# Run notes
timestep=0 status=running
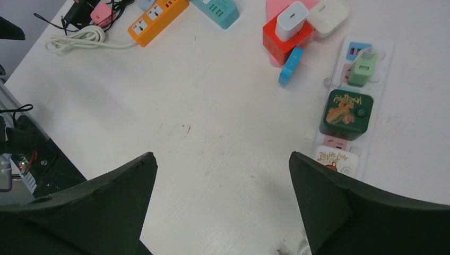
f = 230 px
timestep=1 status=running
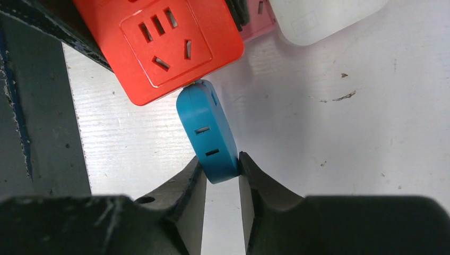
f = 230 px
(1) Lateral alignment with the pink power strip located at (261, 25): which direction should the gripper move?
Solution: right
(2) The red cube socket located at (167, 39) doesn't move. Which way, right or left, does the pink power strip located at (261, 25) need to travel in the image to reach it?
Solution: left
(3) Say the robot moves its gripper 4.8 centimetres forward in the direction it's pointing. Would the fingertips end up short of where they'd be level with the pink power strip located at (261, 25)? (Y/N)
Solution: Y
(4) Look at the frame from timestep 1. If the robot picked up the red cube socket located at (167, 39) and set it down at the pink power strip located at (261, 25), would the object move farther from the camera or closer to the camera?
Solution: farther
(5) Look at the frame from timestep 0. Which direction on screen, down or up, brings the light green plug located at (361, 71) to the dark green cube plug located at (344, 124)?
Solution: down
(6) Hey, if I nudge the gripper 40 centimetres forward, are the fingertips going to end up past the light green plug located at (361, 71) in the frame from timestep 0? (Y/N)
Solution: Y
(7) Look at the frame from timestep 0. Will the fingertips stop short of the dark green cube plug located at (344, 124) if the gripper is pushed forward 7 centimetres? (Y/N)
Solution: Y
